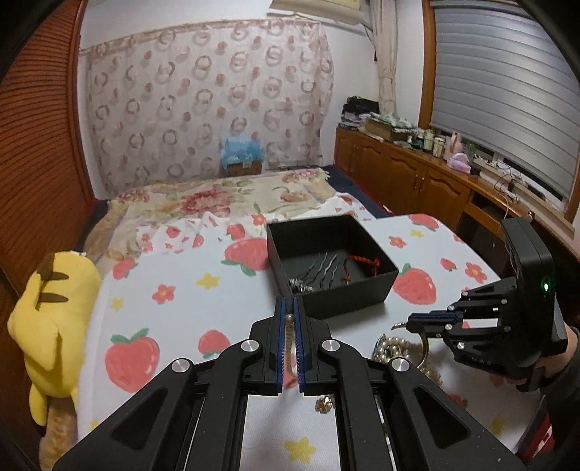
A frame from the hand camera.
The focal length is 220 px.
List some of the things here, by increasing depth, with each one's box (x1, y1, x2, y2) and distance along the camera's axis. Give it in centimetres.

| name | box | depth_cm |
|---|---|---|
| black open box | [267, 215, 398, 320] | 32.0 |
| wooden cabinet | [417, 167, 470, 230] | 116.7 |
| cardboard box | [364, 118, 411, 142] | 148.3 |
| wooden cabinet | [379, 152, 425, 214] | 152.4 |
| cardboard box | [222, 161, 262, 177] | 182.9 |
| wooden cabinet | [334, 129, 356, 175] | 205.3 |

